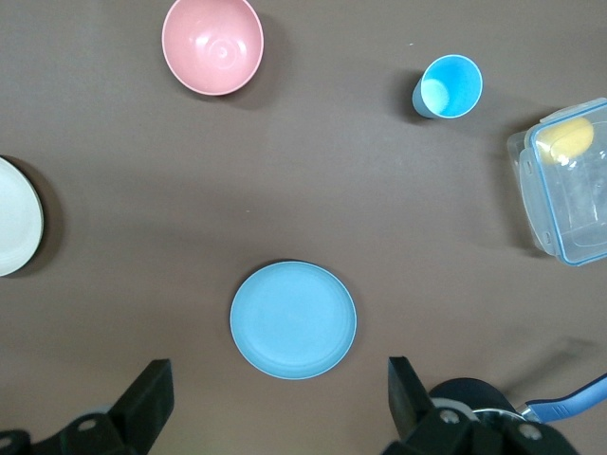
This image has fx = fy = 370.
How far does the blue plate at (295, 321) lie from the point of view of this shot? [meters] It's about 0.603 meters away.
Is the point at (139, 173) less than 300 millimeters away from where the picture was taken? no
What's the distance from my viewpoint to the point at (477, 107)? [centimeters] 54.0 centimeters from the camera.
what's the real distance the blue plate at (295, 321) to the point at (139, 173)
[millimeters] The distance is about 341 millimeters.
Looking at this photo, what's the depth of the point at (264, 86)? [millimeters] Looks like 541 millimeters.
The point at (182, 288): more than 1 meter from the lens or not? no
